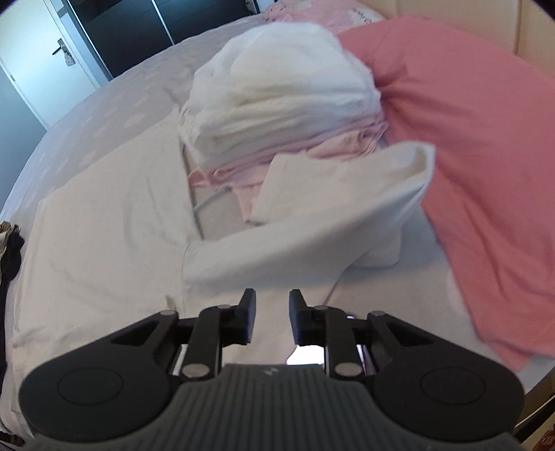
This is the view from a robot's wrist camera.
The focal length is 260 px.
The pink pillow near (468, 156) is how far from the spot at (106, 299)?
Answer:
0.492 meters
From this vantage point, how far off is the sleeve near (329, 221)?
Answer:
0.187 meters
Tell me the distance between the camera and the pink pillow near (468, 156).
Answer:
0.223 meters
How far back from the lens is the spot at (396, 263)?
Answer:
0.242 meters
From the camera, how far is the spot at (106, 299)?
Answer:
0.301 meters
